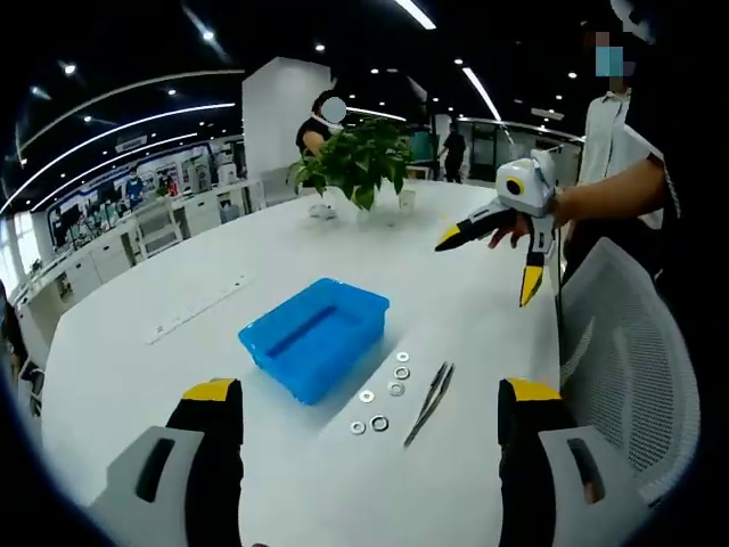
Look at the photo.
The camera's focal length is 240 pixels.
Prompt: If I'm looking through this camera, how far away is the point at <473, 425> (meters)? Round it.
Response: I'd estimate 0.20 meters.

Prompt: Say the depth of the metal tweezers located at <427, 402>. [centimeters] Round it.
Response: Estimated at 23 centimeters.

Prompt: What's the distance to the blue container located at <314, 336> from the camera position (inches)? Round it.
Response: Maybe 13 inches.

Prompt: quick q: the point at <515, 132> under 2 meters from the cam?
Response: no

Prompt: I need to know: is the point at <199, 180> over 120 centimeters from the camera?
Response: yes

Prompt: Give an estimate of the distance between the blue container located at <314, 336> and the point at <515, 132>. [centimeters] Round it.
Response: About 692 centimeters apart.

